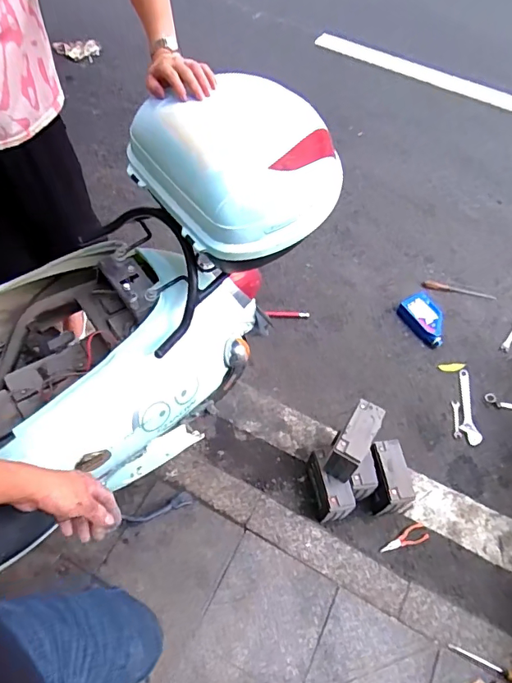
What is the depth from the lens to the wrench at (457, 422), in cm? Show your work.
Edges: (455, 401), (457, 439)
Real size parallel to the image plane ≈ 13.0 cm
Size in the image = √((457 - 455)² + (439 - 401)²) = 38 px
Focal length ≈ 470 px
Depth = focal length × real size / size in the image = 470 × 13.0 / 38 = 160.8 cm
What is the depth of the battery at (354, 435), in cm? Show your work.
Edges: (372, 403), (335, 478)
Real size parallel to the image plane ≈ 23.1 cm
Size in the image = √((372 - 335)² + (478 - 403)²) = 84 px
Depth = focal length × real size / size in the image = 470 × 23.1 / 84 = 129.2 cm
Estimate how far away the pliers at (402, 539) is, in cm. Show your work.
Edges: (379, 552), (426, 529)
Real size parallel to the image plane ≈ 15.6 cm
Size in the image = √((426 - 379)² + (552 - 529)²) = 52 px
Depth = focal length × real size / size in the image = 470 × 15.6 / 52 = 141.0 cm
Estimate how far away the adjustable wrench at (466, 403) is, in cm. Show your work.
Edges: (459, 372), (475, 446)
Real size parallel to the image plane ≈ 26.6 cm
Size in the image = √((475 - 459)² + (446 - 372)²) = 76 px
Depth = focal length × real size / size in the image = 470 × 26.6 / 76 = 164.5 cm
